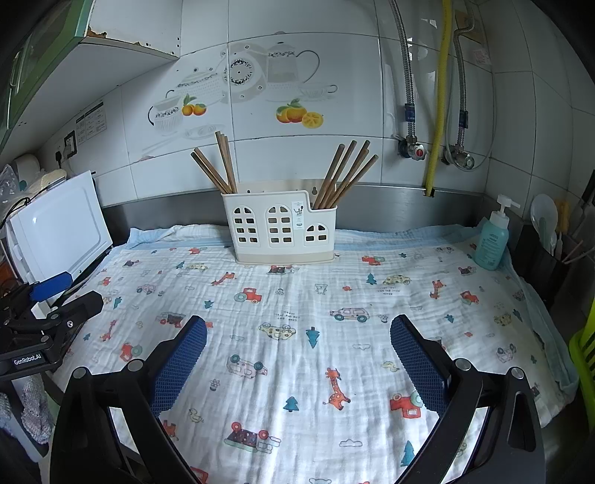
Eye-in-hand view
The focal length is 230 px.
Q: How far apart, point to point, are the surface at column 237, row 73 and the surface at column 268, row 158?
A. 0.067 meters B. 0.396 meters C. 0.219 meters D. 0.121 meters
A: C. 0.219 meters
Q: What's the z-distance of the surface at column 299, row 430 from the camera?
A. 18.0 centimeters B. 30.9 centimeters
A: A. 18.0 centimeters
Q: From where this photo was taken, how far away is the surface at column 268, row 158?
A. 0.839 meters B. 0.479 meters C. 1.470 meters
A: B. 0.479 meters
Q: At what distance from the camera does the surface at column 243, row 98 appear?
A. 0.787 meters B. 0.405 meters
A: B. 0.405 meters
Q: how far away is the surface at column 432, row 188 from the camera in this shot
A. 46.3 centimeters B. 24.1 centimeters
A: A. 46.3 centimeters
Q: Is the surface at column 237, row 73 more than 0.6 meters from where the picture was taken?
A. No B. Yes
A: A. No
